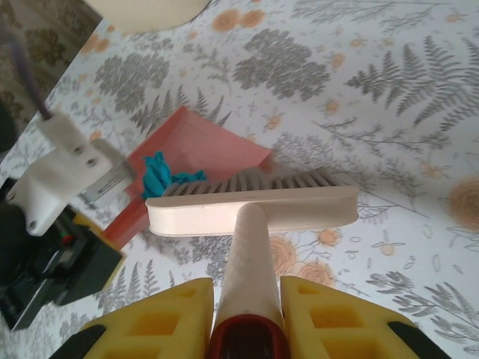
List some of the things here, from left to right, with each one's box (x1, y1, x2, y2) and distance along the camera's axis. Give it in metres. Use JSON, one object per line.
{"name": "pink dustpan", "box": [105, 107, 271, 248], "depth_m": 0.359}
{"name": "blue crumpled paper", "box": [142, 152, 207, 200], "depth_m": 0.312}

